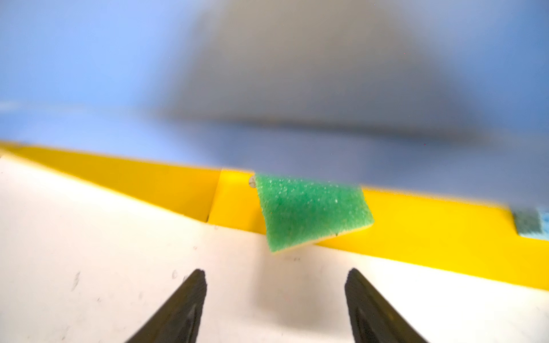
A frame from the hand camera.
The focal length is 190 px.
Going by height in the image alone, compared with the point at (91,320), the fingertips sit higher.
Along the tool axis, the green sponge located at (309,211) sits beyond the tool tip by 4 cm.
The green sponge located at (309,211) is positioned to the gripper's right.
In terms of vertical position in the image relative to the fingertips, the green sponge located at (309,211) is further up.
